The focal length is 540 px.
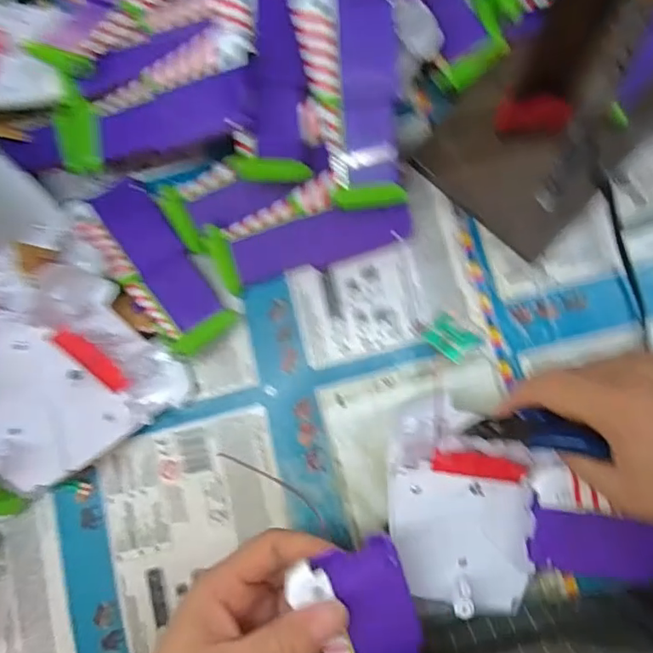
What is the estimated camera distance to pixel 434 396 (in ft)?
0.945

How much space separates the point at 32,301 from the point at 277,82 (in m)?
0.178

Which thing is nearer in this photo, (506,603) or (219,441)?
(506,603)

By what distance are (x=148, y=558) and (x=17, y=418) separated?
0.361 ft

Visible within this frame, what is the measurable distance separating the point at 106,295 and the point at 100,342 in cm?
2.7

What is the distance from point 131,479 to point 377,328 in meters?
0.175

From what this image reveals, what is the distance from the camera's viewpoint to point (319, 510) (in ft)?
1.037

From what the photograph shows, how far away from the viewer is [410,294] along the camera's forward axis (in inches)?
12.53

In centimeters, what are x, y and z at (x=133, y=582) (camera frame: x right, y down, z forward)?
(-11.2, 15.0, 33.0)

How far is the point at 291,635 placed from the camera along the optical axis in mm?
241

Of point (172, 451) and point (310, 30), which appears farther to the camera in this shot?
point (172, 451)

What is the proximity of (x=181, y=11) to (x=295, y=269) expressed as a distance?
171mm

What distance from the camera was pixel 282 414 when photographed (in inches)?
12.86

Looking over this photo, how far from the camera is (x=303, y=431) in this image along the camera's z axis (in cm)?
32.1

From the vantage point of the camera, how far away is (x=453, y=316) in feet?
1.024

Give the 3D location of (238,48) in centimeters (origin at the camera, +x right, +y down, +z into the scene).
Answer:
(-4.7, -14.8, 28.4)

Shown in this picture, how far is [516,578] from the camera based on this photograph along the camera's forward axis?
0.285 meters

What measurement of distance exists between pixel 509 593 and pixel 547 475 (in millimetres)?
68

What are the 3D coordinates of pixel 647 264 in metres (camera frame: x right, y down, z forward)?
(0.187, -0.036, 0.299)

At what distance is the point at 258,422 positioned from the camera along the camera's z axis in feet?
1.074
